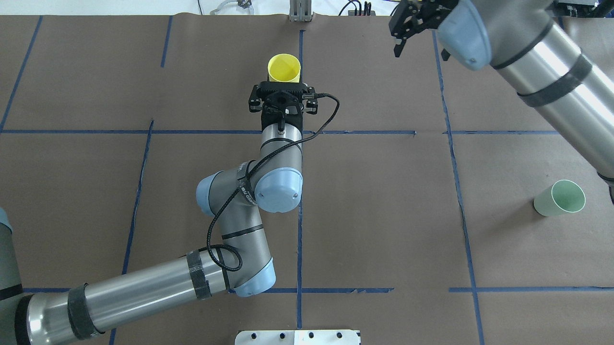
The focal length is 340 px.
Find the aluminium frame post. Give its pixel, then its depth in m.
(300, 10), 0.992 m
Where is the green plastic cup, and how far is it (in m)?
(565, 196), 0.800 m
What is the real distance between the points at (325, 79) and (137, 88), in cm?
52.9
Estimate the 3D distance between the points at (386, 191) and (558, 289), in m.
0.440
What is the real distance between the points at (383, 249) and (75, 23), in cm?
111.6
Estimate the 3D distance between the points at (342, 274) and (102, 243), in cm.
56.6
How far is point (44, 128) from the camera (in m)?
0.895
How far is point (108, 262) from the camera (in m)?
0.771
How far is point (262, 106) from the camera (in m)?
0.678
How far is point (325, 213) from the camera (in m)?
0.819
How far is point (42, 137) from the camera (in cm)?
88.9
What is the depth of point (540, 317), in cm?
73.9
